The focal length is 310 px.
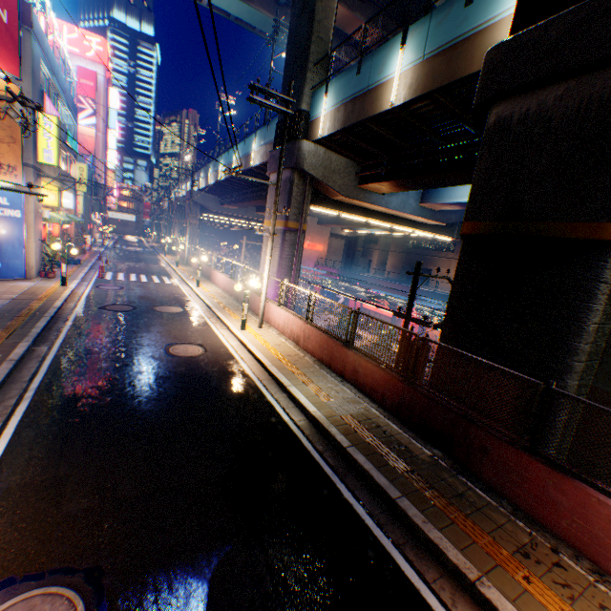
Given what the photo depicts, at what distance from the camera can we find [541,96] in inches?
257

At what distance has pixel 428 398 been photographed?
22.4 feet

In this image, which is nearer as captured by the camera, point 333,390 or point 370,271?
point 333,390

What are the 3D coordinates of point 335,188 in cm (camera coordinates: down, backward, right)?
(-670, -1750, 172)

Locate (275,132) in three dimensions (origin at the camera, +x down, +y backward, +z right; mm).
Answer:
(-10528, -18562, -1827)

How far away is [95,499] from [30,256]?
17.1m

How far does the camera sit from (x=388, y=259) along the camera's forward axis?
2660 inches

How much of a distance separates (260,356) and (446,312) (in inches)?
235

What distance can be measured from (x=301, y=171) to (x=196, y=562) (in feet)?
54.3

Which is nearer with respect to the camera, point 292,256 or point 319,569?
point 319,569

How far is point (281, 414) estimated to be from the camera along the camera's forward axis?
744cm

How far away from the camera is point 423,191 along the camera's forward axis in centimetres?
2069

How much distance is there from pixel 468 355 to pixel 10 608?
23.7 feet

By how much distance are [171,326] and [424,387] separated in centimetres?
1014

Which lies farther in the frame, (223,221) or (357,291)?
(223,221)

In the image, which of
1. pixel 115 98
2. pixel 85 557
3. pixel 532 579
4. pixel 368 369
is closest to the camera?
pixel 85 557

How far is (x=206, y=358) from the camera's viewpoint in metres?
10.1

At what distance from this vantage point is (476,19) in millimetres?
8578

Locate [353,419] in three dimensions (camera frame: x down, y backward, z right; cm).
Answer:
(273, -732, 116)

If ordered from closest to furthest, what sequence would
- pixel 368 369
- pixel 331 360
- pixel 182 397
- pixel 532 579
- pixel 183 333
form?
1. pixel 532 579
2. pixel 182 397
3. pixel 368 369
4. pixel 331 360
5. pixel 183 333

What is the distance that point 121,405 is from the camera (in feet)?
22.5

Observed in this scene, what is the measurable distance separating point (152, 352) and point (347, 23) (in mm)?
31718

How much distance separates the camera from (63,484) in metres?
4.65
